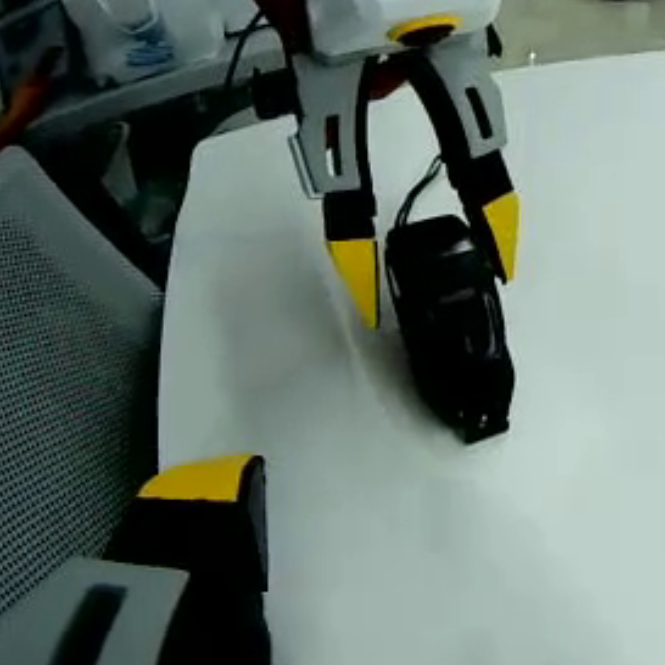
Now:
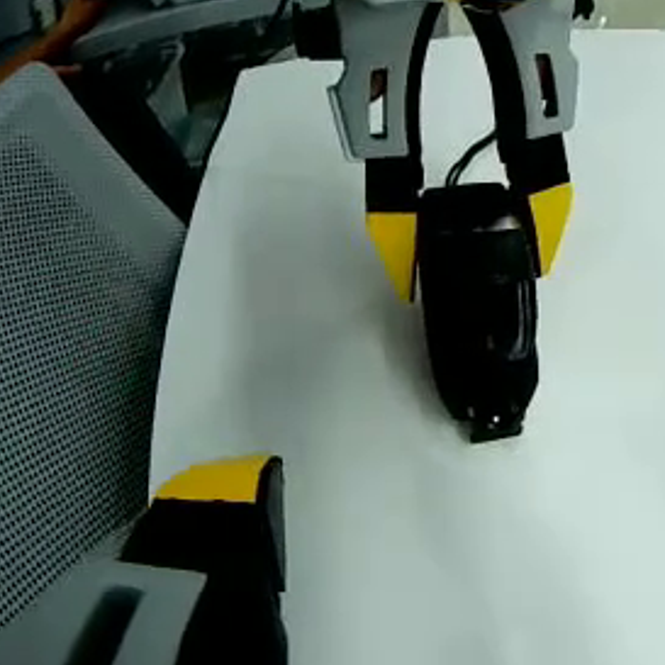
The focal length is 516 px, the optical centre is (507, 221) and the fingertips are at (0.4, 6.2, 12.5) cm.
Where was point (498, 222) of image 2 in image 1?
[456, 246]
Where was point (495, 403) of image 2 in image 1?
[481, 403]
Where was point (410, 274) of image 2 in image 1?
[378, 299]
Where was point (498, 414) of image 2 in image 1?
[485, 413]
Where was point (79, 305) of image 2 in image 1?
[72, 368]
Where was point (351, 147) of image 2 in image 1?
[313, 185]
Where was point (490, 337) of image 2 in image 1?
[468, 340]
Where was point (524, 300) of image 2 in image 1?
[491, 310]
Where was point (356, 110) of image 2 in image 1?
[315, 153]
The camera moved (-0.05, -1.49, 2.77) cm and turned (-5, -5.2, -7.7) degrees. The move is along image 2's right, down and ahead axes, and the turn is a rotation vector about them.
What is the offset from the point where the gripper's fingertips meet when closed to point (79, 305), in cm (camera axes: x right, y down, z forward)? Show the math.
Same point in image 1: (72, 368)
Lens distortion: too large to triangulate
Estimated depth ≈ 21.2 cm
Right of the camera ≈ -24.0 cm
Down from the camera ≈ 4.7 cm
Offset = (right, down, depth) − fingertips = (-24.0, 4.7, 21.2) − (0.4, 6.2, 12.5) = (-24.4, -1.5, 8.7) cm
Would the fingertips close on that exact spot? no
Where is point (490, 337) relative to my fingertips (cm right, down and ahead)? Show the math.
Same point in image 1: (468, 340)
Lens distortion: small
With the camera's turn undone = (468, 340) rotated by (5, 5.2, 7.7) degrees = (503, 290)
Disparity in y = 290 − 337 = -47 px
Pixels from centre = 290 − 221 = 69 px
Depth = (focal length × move down − pixels from centre × move ahead) / disparity = (516 × (-1.49) − 69 × 2.77) / (-47) = (-768.84 − 191.13) / (-47) = -959.97 / (-47) = 20.4 cm
Right of the camera = (x − centre x) × depth / focal length = (490 − 507) × 20.4 / 516 = -0.7 cm
Down from the camera = (y − centre y) × depth / focal length = (337 − 221) × 20.4 / 516 = 4.6 cm
Offset = (right, down, depth) − fingertips = (-0.7, 4.6, 20.4) − (0.4, 6.2, 12.5) = (-1.1, -1.6, 7.9) cm
Would the fingertips close on that exact spot? no
